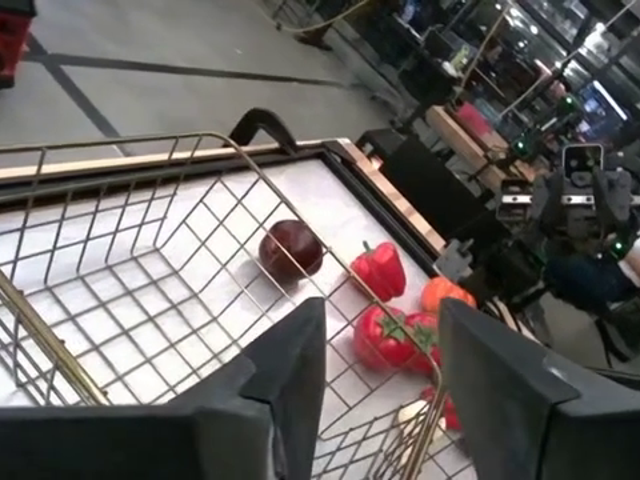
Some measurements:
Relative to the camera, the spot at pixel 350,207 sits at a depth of 0.725 meters.
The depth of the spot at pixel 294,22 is 4.564 meters.
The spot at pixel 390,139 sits 2.407 meters from the camera.
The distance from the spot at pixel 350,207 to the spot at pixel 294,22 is 4.455 meters.
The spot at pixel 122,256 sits 0.387 meters from the camera.
